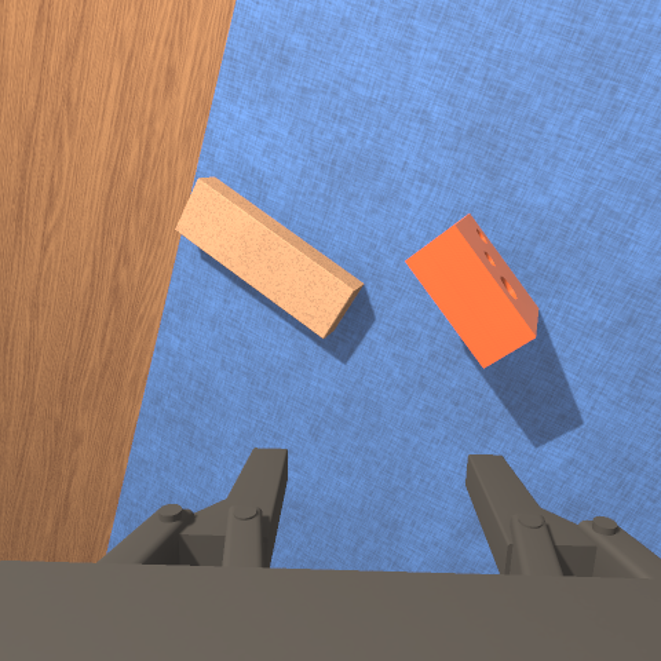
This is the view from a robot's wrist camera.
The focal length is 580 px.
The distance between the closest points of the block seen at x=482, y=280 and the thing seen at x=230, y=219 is 6.3cm.
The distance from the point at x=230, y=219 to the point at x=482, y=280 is 22.2cm.
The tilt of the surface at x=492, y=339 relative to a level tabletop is 0 deg.
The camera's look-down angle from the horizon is 63 deg.
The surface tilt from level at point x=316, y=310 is 0 deg.
